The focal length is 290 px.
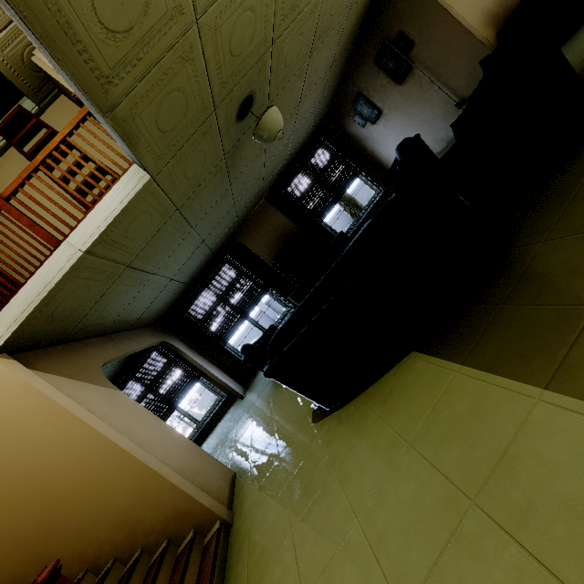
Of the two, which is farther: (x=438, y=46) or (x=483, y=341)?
(x=438, y=46)

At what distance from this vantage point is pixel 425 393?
5.99ft

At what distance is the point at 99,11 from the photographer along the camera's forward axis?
5.16 ft

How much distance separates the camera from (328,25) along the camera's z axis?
4.14 metres

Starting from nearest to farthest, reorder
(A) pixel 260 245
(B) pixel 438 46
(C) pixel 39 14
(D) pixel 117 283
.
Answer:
(C) pixel 39 14 < (D) pixel 117 283 < (B) pixel 438 46 < (A) pixel 260 245

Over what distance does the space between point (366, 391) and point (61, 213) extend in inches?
211

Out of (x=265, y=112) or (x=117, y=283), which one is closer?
(x=265, y=112)

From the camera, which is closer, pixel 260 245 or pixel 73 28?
pixel 73 28

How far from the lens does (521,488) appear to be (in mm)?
1069

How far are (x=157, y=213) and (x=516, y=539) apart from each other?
13.0ft

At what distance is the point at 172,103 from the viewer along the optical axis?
8.28ft

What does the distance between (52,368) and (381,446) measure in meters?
3.48

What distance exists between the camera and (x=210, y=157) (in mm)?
3781

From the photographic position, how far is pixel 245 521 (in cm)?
274

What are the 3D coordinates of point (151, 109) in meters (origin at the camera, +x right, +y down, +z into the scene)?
(-1.13, -1.48, 2.36)

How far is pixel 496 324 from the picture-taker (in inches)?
67.2

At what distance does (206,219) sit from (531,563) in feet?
17.6

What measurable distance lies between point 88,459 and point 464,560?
3.12 m

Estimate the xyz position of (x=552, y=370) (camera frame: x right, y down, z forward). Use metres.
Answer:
(1.12, 0.34, 1.26)

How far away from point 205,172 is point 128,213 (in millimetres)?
1331

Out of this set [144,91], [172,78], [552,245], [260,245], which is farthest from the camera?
[260,245]

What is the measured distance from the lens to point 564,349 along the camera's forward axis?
127 centimetres

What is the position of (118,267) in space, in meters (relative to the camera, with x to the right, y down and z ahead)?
(-2.18, -0.30, 3.66)
